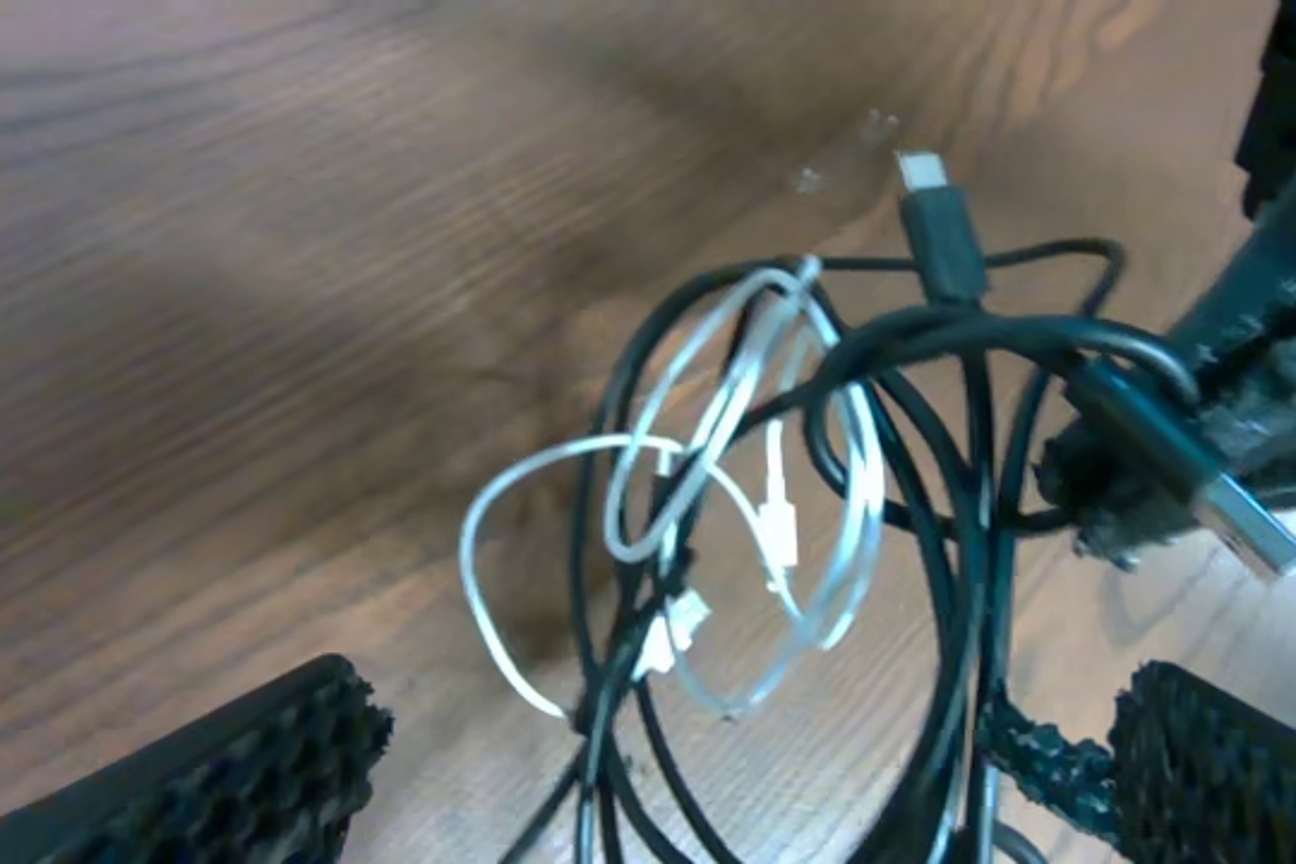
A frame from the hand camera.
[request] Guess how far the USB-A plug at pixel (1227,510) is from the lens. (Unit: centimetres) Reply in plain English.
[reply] Close to 9.8 cm.
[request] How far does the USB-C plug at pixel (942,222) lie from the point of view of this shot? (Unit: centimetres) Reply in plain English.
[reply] 13.4 cm, roughly.
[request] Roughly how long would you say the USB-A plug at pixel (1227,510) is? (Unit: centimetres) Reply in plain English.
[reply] Best guess, 3.5 cm.
